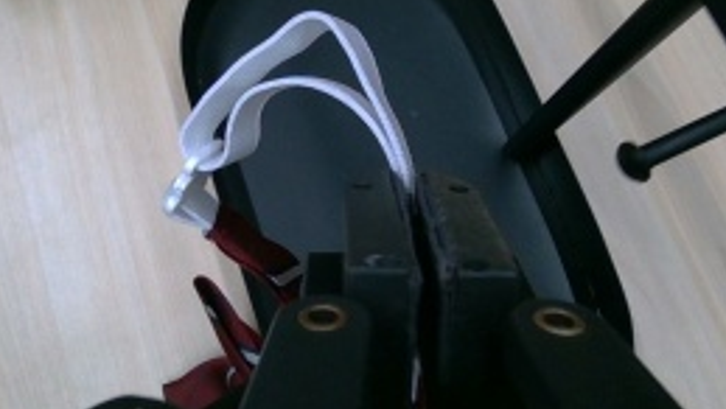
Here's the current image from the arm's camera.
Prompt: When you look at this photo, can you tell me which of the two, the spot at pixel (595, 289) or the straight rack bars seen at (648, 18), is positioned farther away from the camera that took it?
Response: spot at pixel (595, 289)

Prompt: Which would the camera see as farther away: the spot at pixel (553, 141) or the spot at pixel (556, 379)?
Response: spot at pixel (553, 141)

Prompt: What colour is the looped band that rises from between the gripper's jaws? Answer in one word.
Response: White

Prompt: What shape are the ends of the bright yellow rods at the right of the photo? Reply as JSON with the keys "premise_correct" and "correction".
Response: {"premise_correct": false, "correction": "The rods at the right are black, not bright yellow."}

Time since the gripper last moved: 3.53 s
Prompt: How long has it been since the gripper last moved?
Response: 3.53 seconds

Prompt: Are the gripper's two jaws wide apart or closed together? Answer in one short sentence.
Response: The jaws are closed together.

